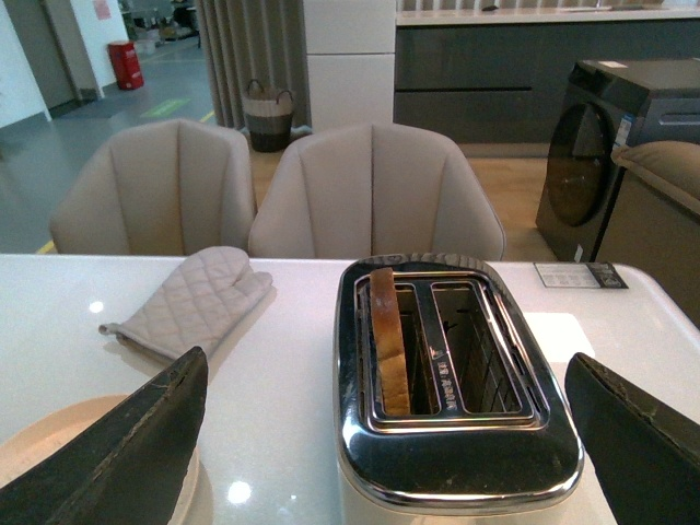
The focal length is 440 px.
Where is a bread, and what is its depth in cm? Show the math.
Location: (389, 346)
Endpoints: (375, 343), (403, 340)
Size in the image = √((403 - 375)² + (343 - 340)²) = 28 px
Physical size ≈ 2.0 cm
Depth = focal length · physical size / size in the image = 440 · 2.0 / 28 = 31.4 cm
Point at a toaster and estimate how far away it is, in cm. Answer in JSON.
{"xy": [455, 459], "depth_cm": 24.6}
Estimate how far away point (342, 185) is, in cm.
90.3
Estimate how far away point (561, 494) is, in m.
0.23
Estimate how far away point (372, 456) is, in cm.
25.0
